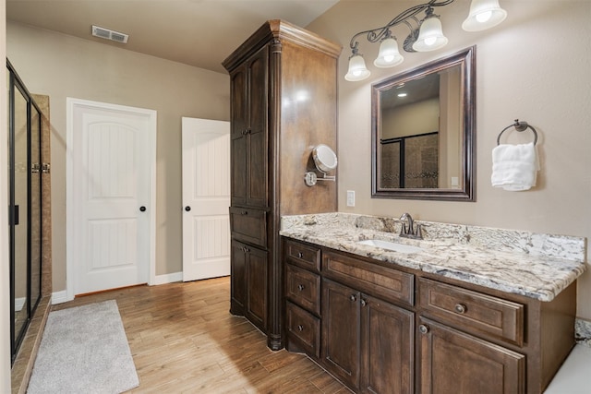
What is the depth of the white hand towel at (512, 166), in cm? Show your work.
Opposite edges: (514, 144), (514, 191)
Physical size ≈ 22.1 cm
Apparent size = 191 - 144 = 47 px
Focal length ≈ 290 px
Distance = focal length · physical size / apparent size = 290 · 22.1 / 47 = 136.4 cm
